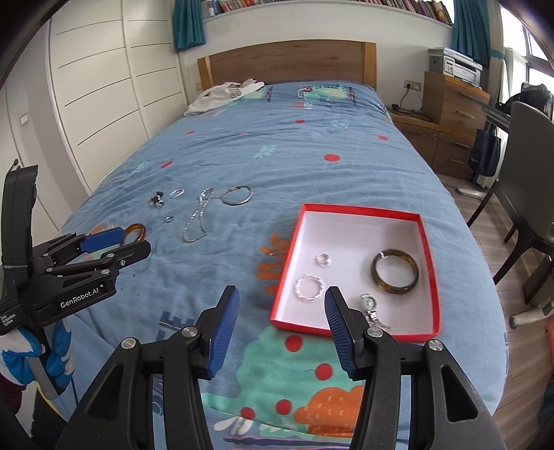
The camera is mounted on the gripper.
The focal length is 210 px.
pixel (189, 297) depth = 11.6 in
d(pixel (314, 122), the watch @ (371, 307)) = 31.5 in
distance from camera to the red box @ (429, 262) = 9.7 in
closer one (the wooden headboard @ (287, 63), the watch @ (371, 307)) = the watch
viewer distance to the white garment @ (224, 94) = 49.9 in
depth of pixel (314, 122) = 31.7 in
